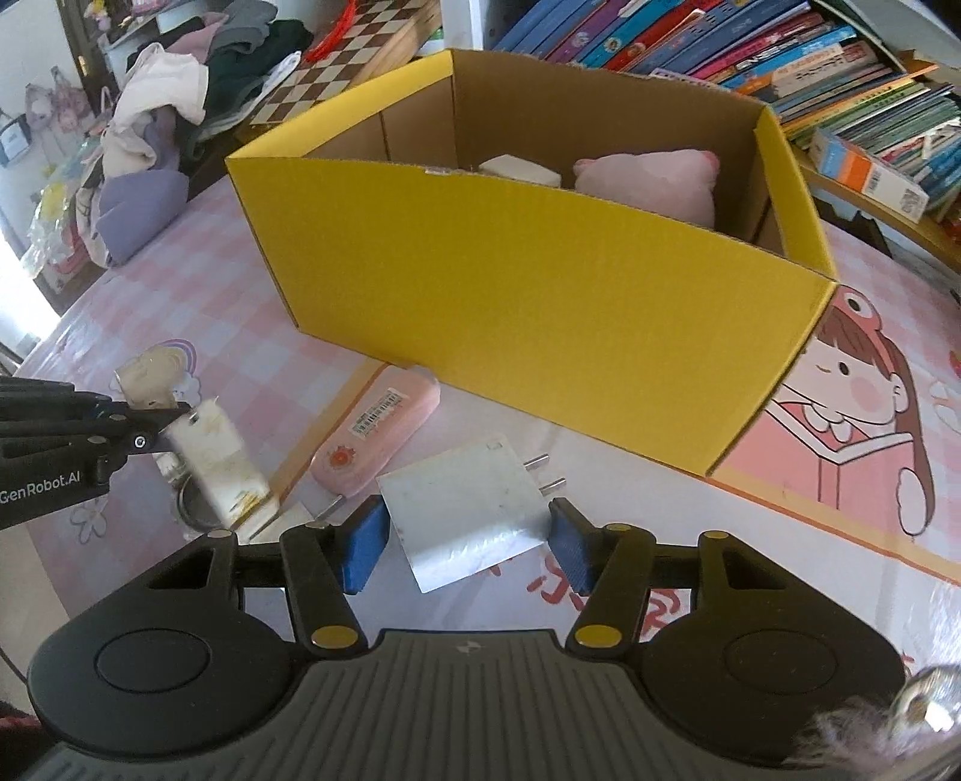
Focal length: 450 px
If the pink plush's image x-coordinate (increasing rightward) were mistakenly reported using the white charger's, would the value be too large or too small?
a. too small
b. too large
a. too small
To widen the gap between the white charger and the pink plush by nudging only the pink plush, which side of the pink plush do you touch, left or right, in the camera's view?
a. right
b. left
b. left
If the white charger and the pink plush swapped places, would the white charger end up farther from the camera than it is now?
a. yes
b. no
a. yes
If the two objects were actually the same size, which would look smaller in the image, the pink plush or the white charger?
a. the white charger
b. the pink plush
b. the pink plush
